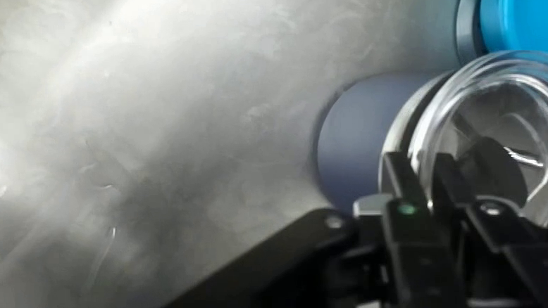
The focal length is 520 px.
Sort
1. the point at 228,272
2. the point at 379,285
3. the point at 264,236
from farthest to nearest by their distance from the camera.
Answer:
the point at 264,236
the point at 379,285
the point at 228,272

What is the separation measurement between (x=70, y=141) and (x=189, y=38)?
77mm

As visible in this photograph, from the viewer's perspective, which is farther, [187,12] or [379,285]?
[187,12]

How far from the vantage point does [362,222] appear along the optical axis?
12.9 cm

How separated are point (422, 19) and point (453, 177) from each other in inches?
6.64

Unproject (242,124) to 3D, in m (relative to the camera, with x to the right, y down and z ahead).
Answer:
(-0.016, -0.016, 0.279)

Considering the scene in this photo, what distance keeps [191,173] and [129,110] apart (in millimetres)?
45

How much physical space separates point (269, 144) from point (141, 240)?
3.25 inches

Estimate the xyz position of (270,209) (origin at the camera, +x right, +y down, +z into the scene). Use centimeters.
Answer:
(-0.2, 3.1, 29.0)

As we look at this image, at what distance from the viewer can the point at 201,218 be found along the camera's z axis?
0.284 metres

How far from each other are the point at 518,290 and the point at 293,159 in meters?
0.197

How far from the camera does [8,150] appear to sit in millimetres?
259

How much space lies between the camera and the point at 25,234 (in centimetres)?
26.9

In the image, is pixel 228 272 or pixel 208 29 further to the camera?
pixel 208 29

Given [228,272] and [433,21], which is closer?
[228,272]

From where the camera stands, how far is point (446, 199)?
0.141 metres

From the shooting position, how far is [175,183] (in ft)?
0.911

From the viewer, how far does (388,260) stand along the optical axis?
0.351ft

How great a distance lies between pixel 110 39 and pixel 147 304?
0.456ft

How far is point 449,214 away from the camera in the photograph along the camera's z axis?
0.452ft

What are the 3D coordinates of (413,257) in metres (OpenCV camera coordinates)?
(0.027, 0.020, 0.099)

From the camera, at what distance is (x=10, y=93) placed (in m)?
0.254

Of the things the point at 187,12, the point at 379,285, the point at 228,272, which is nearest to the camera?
the point at 228,272
